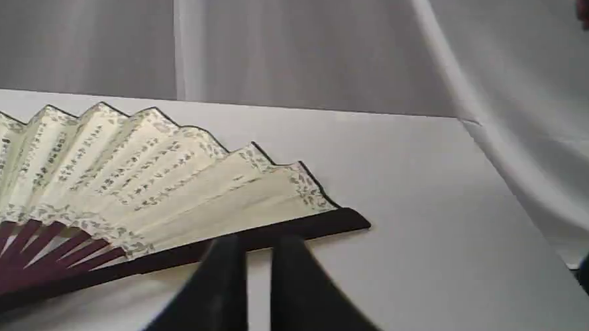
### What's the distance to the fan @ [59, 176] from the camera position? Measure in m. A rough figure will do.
roughly 0.50 metres

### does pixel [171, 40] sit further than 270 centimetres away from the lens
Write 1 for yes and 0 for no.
0

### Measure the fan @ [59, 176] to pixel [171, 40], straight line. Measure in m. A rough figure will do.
roughly 0.95 metres

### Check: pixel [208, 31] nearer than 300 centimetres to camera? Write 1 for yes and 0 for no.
1

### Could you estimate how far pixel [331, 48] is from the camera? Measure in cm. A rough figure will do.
roughly 144 centimetres

